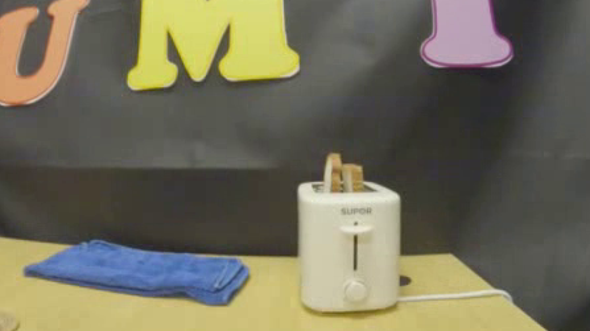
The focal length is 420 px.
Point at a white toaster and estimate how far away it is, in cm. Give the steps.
Location: (346, 220)
Edge pixels: (298, 247), (399, 247)
Apparent size = 399 - 298 = 101 px
Actual size ~ 12.1 cm
Depth = focal length * actual size / apparent size = 420 * 12.1 / 101 = 50.3 cm
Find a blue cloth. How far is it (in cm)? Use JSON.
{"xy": [111, 267], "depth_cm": 61.8}
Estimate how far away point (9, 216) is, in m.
0.84
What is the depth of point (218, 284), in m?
0.56
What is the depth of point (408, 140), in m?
0.67
